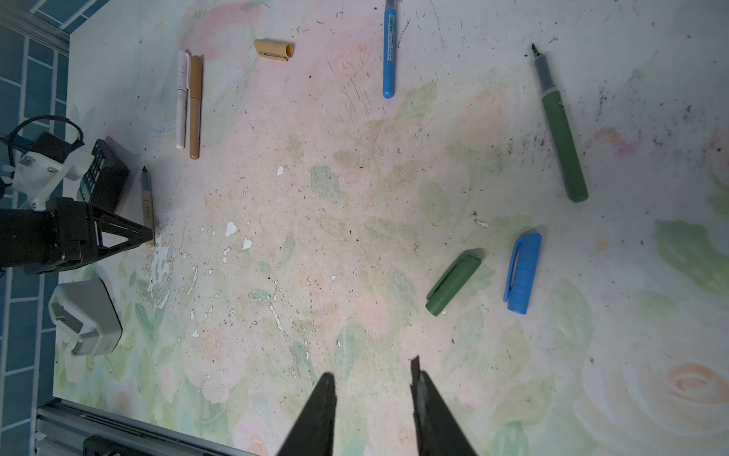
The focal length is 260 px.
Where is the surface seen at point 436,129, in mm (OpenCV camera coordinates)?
(61, -94, 237)

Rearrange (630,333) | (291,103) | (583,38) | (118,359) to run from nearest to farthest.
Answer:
(630,333) < (583,38) < (291,103) < (118,359)

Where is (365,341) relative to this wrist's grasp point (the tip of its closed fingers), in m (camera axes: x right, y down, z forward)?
(-0.004, 0.043, 0.156)

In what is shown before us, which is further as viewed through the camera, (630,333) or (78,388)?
(78,388)

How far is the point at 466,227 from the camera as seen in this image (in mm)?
222

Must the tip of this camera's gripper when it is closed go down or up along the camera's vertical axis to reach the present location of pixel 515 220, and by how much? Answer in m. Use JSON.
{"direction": "up", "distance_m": 0.064}

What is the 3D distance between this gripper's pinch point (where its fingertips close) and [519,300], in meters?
0.151

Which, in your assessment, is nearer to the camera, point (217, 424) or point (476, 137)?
point (476, 137)

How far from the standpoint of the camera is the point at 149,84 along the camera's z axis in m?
0.423

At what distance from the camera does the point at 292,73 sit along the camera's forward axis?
30.8 cm

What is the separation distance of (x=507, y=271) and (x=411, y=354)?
4.18 inches

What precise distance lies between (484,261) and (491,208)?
0.042 m

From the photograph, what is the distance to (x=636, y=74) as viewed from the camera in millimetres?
184

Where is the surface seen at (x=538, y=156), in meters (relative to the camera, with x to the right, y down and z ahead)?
(0.133, -0.061, 0.205)

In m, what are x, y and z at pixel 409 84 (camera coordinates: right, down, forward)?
(0.037, -0.140, 0.249)

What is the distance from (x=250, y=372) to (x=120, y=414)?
11.44 inches

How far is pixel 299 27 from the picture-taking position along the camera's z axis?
0.307 metres

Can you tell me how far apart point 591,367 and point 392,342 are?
15.0 cm

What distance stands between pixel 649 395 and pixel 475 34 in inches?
11.42

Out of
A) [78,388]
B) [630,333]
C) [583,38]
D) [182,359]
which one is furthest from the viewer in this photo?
[78,388]

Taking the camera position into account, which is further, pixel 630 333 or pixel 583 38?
pixel 583 38

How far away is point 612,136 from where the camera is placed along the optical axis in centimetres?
18.7

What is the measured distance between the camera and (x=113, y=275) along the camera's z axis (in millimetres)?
431

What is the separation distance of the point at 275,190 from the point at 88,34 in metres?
0.598

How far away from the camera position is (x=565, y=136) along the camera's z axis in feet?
0.624

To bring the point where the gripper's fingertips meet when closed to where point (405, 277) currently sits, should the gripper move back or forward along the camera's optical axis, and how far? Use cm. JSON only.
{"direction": "forward", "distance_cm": 14.5}

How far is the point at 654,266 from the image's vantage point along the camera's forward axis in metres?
0.174
